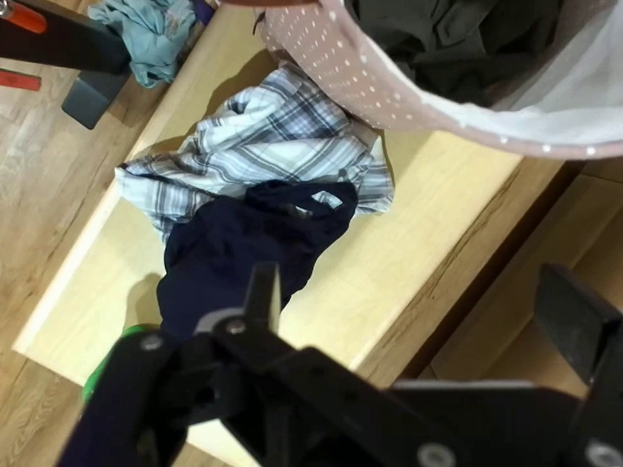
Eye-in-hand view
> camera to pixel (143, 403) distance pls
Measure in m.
It's about 0.090 m away.
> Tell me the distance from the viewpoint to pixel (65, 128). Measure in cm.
It's roughly 114.6 cm from the lens.
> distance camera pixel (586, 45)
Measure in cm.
Approximately 44.5 cm.
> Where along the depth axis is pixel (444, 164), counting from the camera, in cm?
73.1 cm, roughly.
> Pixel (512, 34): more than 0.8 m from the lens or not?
no
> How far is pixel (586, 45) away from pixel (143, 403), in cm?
That's roughly 50.5 cm.
